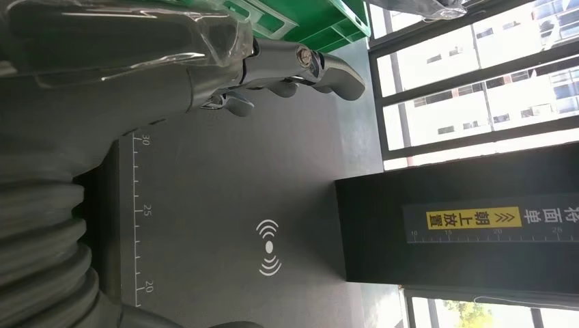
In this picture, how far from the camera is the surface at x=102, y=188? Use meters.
0.182m
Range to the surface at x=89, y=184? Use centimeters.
17.9cm
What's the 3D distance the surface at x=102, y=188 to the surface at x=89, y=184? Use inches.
0.3in
